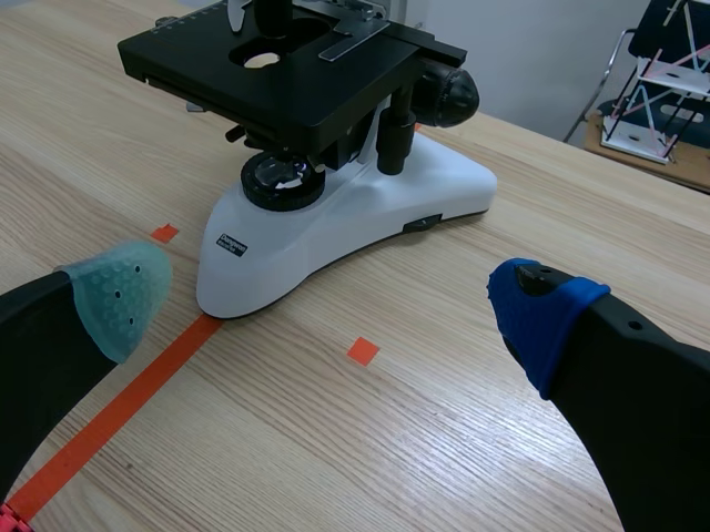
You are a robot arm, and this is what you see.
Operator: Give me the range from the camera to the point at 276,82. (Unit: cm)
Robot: 22.7 cm or so.
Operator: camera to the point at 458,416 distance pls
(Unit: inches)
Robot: I'd say 12.3 in.
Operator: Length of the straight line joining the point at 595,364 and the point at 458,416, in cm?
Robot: Estimated: 24.7 cm.
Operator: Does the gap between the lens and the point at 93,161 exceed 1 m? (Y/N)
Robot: N
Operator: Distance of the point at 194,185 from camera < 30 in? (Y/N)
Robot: Y
